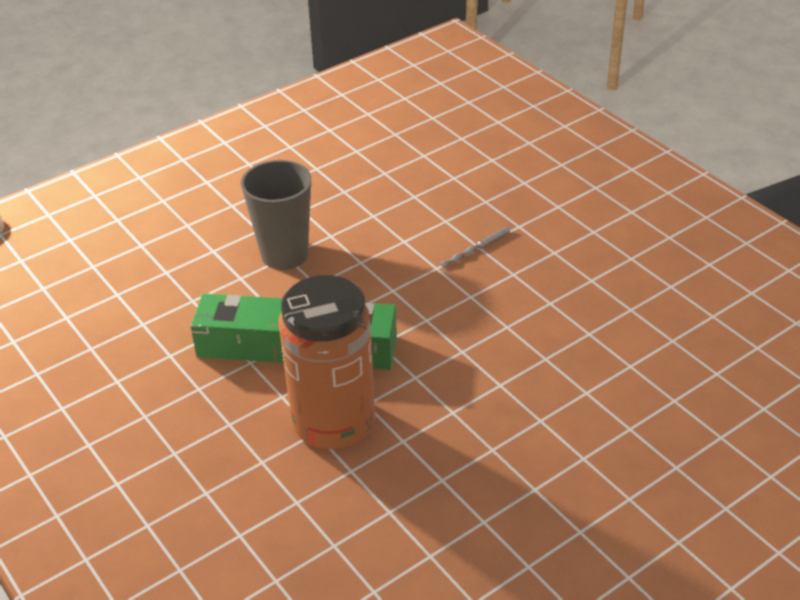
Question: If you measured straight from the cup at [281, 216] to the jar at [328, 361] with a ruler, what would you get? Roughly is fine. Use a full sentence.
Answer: Measured in 3D, the distance from the cup at [281, 216] to the jar at [328, 361] is 25 centimetres.

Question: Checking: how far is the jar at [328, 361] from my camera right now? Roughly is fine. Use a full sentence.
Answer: The jar at [328, 361] is at a depth of 98 centimetres.

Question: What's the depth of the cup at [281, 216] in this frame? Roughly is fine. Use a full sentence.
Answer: The distance between the lens and the cup at [281, 216] is 119 centimetres.

